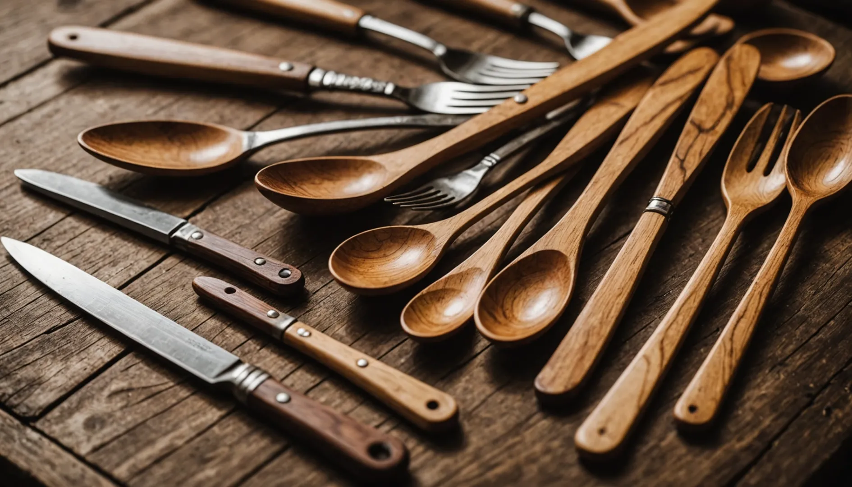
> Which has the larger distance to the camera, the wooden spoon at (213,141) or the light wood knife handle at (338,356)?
It's the wooden spoon.
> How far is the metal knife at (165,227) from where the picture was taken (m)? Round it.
It's 0.52 m away.
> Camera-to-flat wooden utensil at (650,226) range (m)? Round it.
About 0.50 m from the camera.
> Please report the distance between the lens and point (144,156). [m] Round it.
That's 0.55 m.
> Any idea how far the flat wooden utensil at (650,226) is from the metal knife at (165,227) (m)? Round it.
~0.21 m
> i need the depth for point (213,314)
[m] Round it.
About 0.49 m from the camera.
